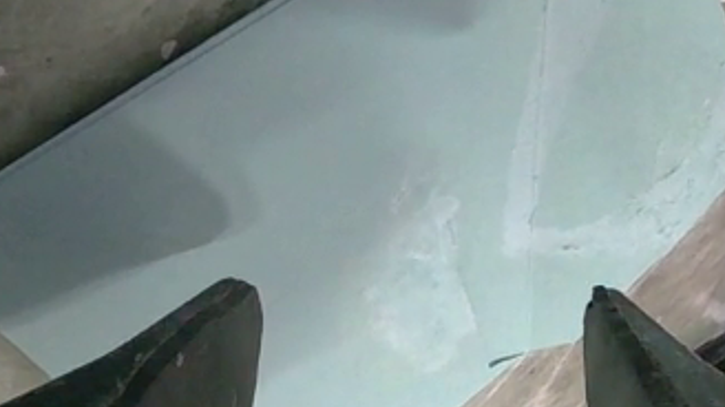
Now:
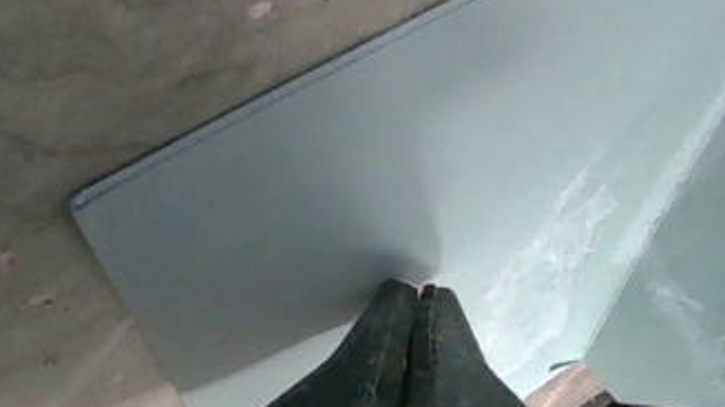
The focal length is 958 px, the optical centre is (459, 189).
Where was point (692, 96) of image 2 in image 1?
[490, 101]
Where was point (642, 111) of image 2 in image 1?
[437, 119]
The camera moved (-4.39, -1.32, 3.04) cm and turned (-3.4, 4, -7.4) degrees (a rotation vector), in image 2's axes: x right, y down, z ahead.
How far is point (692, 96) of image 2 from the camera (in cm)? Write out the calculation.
Same point in image 1: (490, 101)
Lens distortion: small
With the camera's turn undone = (490, 101) rotated by (3.4, -4, 7.4) degrees = (438, 44)
Shift in x = 438 - 692 = -254 px
Pixels from centre = 438 - 459 = -21 px
Depth = (focal length · move right - pixels from centre · move ahead) / shift = (958 · (-4.39) - (-21) · 3.04) / (-254) = (-4205.62 - (-63.84)) / (-254) = -4141.78 / (-254) = 16.3 cm
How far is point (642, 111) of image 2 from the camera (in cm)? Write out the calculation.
Same point in image 1: (437, 119)
Lens distortion: small
With the camera's turn undone = (437, 119) rotated by (3.4, -4, 7.4) degrees = (383, 55)
Shift in x = 383 - 642 = -259 px
Pixels from centre = 383 - 459 = -76 px
Depth = (focal length · move right - pixels from centre · move ahead) / shift = (958 · (-4.39) - (-76) · 3.04) / (-259) = (-4205.62 - (-231.04)) / (-259) = -3974.58 / (-259) = 15.3 cm
